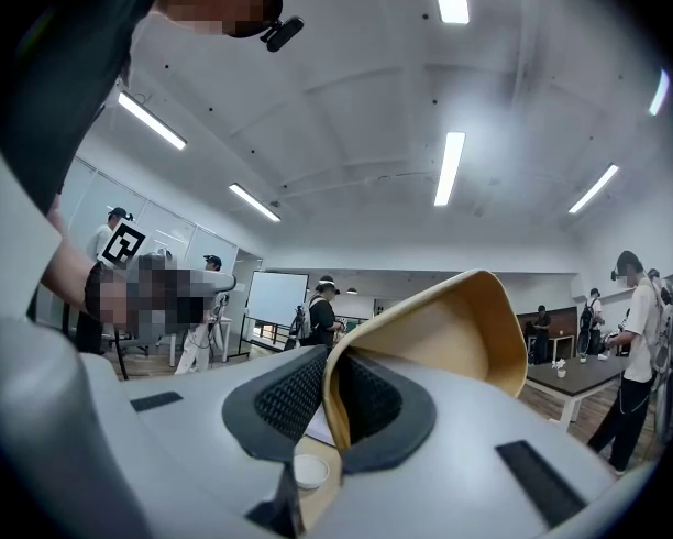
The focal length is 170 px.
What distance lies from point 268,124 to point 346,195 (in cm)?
215.0

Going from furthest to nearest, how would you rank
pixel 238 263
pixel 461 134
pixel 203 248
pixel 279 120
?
pixel 238 263, pixel 203 248, pixel 279 120, pixel 461 134

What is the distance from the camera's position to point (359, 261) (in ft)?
12.336

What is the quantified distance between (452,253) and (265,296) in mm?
3879

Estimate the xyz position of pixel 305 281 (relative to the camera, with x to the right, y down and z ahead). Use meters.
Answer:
(-0.523, 0.193, 2.742)

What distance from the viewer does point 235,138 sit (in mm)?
2274

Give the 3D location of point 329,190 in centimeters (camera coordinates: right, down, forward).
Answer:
(-16.1, -178.6, 357.0)

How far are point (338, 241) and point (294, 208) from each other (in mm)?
1456

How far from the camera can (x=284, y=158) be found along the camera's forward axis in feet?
9.284

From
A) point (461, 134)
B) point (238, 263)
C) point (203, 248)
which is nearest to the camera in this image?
point (461, 134)

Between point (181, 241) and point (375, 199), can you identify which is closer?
point (181, 241)

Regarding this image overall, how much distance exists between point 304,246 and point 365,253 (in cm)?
165.7

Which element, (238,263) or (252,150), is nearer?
(252,150)

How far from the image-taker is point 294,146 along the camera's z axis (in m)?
2.548

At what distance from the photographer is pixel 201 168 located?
8.918 feet

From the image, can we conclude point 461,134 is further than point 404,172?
No

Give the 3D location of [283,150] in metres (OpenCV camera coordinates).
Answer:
(-0.985, -2.213, 2.622)

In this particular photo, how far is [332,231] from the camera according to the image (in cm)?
417.2

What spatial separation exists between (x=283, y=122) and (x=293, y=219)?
2.719 metres

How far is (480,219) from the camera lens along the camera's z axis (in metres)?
3.024

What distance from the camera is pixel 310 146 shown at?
99.78 inches

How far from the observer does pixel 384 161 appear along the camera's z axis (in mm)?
2621

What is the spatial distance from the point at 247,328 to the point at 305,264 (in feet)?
7.967
